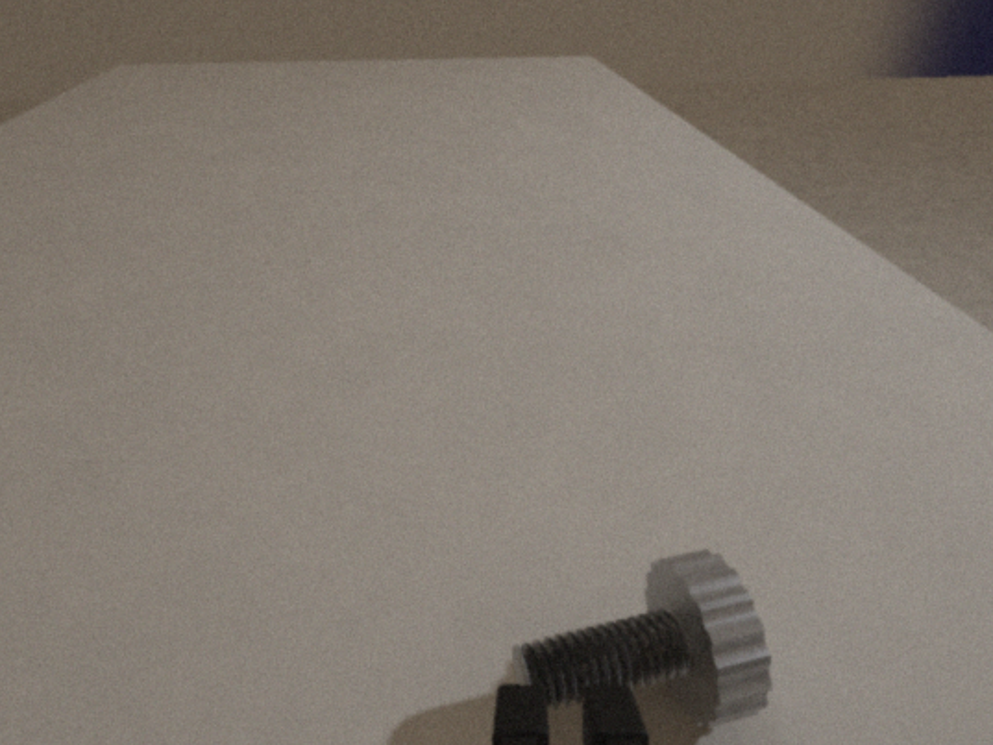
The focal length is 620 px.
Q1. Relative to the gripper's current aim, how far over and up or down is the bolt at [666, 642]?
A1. 3.2 cm right and 0.0 cm up to line up with the bolt at [666, 642].

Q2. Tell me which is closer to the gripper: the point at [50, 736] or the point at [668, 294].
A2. The point at [50, 736] is the nearer one.

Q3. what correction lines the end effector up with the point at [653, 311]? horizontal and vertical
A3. Shift 7.3 cm right and 12.7 cm up.

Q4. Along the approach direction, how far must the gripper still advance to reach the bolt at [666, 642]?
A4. Roughly 4.0 cm.

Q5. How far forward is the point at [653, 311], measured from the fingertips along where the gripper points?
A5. Roughly 25.7 cm.

